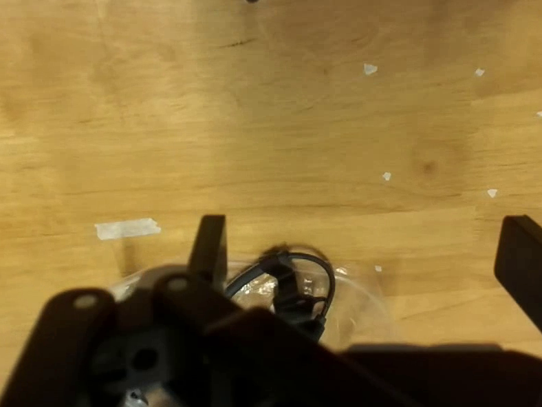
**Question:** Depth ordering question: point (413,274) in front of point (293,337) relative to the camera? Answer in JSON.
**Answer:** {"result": false}

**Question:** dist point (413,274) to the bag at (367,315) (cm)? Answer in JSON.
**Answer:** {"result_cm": 5.0}

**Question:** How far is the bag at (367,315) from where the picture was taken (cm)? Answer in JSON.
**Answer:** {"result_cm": 38.7}

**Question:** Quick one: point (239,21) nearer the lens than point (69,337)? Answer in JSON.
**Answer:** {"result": false}

